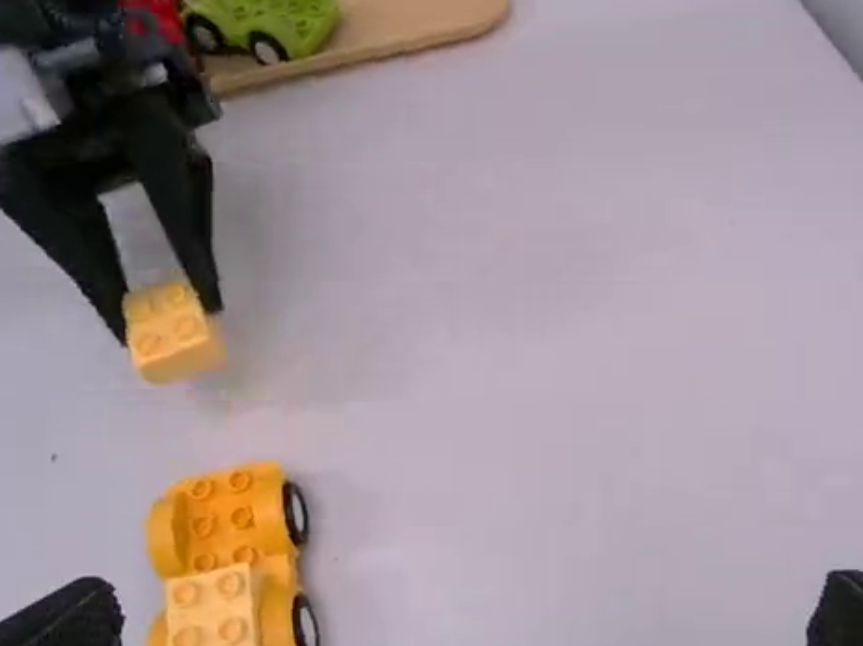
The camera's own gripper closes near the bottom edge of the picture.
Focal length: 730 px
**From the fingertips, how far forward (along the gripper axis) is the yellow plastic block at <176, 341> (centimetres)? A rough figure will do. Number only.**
19

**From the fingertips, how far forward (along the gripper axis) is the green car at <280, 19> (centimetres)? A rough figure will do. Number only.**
42

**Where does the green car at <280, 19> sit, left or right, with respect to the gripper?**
left

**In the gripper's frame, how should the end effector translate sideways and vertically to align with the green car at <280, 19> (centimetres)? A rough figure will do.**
12 left; 6 up

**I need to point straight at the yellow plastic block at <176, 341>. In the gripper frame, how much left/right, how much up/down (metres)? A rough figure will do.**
0.12 left; 0.05 down

